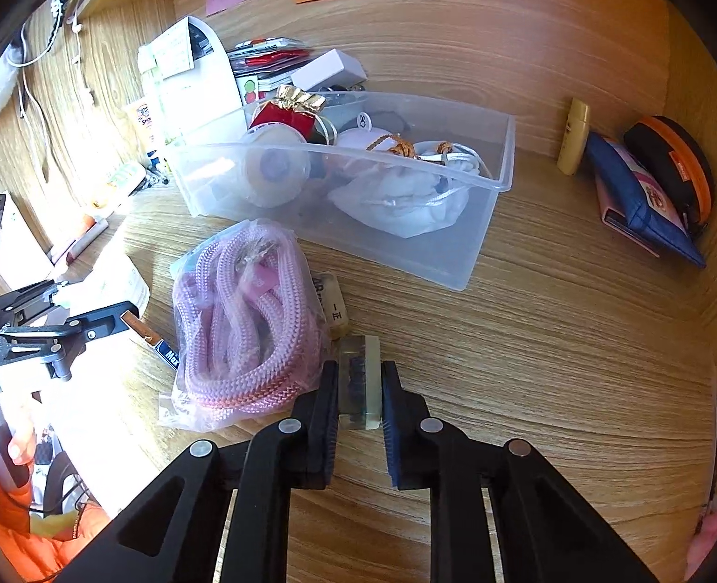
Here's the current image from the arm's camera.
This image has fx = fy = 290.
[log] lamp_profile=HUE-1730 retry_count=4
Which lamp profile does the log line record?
The log line records the lamp profile as HUE-1730.

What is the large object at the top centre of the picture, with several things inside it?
It is a clear plastic bin holding assorted small items.

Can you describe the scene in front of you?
You are looking at a wooden desk with a clear bin of odds and ends near the back and a bag of pinkish-purple cord in front of it. Your black gripper is closed around a small pale block, and a yellow tube and some pouches sit at the right. Another dark mechanical device and some papers are at the left.

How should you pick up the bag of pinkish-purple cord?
Pinch the bag firmly, then lift slowly.

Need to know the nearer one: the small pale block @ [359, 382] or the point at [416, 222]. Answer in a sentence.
Comparing how far the small pale block @ [359, 382] and the point at [416, 222] are from the camera, the nearer is the small pale block @ [359, 382].

